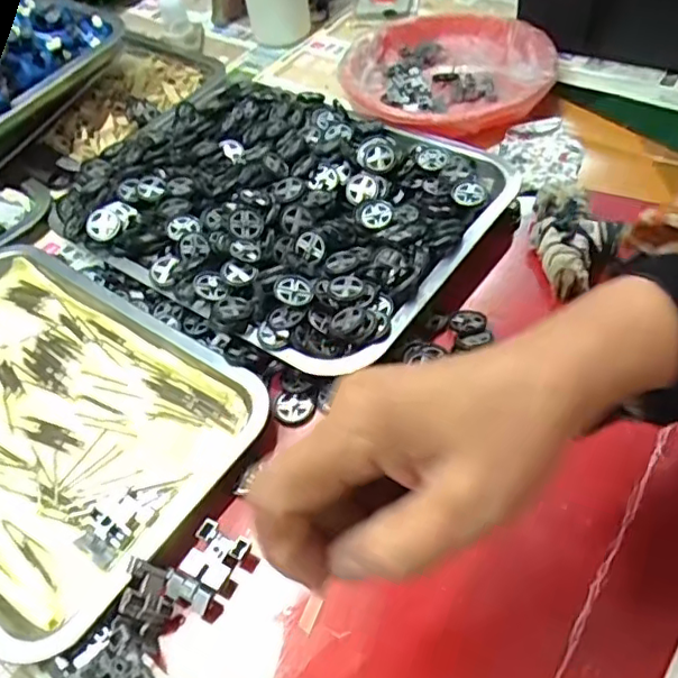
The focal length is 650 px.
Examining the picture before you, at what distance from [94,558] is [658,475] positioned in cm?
33.9

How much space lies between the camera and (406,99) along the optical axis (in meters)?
0.621

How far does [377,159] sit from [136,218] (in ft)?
0.666

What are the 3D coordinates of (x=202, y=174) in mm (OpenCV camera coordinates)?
(-117, -141, 559)

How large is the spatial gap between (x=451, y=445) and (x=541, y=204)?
0.332 metres

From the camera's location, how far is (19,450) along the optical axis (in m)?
0.449

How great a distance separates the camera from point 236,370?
444mm

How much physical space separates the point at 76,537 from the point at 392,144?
39.0cm

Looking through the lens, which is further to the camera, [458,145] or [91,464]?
[458,145]

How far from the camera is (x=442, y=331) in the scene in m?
0.473

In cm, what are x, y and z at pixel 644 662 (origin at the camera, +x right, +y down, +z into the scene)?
(16.2, 17.1, 34.5)

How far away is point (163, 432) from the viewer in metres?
0.444

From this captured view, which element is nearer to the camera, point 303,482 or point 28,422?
point 303,482

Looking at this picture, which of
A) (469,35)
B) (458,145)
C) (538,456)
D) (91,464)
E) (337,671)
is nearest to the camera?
(538,456)

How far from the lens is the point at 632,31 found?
639 millimetres

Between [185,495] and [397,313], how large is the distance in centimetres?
18.4

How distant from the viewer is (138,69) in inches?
28.92

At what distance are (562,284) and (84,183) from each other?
0.418m

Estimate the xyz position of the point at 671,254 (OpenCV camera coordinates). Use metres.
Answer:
(0.144, -0.037, 0.283)

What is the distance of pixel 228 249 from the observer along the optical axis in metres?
0.492

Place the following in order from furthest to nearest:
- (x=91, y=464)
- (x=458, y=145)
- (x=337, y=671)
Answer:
(x=458, y=145) → (x=91, y=464) → (x=337, y=671)

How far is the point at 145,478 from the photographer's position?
1.390 ft
